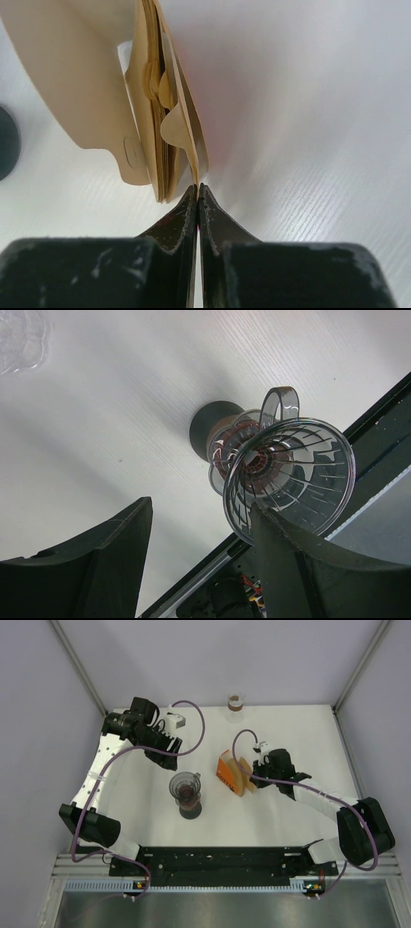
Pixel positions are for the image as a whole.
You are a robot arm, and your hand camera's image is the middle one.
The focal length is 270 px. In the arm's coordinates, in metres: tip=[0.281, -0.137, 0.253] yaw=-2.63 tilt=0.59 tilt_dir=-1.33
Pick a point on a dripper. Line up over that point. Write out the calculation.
Dripper: pixel (296, 479)
Spot straight below the gripper: (171, 435)
Error right in the image ~ 0.100 m
Error up in the image ~ -0.015 m
Image right, in the arm's axes = (cos(yaw), sin(yaw)) = (cos(-2.63), sin(-2.63)) = (-0.872, -0.490)
Image up, in the arm's axes = (-sin(yaw), cos(yaw)) = (0.490, -0.872)
Move = error right * image right + error up * image up = 0.100 * (-0.872, -0.490) + (-0.015) * (0.490, -0.872) = (-0.095, -0.036) m
Goal = tip + move = (0.281, -0.137) + (-0.095, -0.036) = (0.186, -0.173) m
Distance to move = sqrt((-0.095)**2 + (-0.036)**2) = 0.102 m
Lined up already (within 0.02 m)? 0.102 >= 0.02, so no
